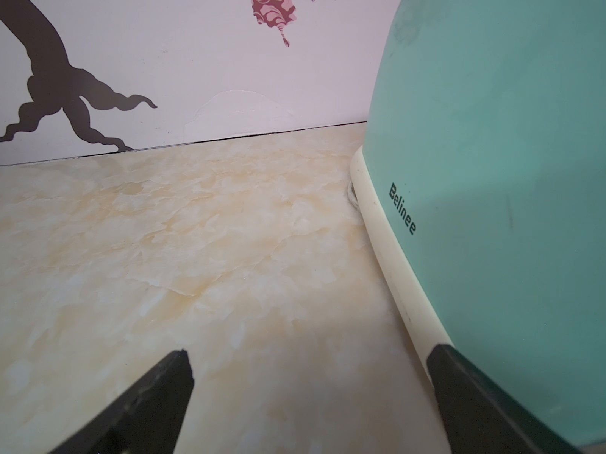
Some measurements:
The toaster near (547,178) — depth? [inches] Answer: The toaster near (547,178) sits about 3.4 in away.
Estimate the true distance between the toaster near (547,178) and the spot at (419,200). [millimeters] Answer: My estimate is 76 mm.
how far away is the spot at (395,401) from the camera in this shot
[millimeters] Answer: Its depth is about 160 mm.
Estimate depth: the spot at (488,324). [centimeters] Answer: It's 11.9 cm away.
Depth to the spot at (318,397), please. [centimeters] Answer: Approximately 16.6 cm.
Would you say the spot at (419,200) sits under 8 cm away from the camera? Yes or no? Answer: no
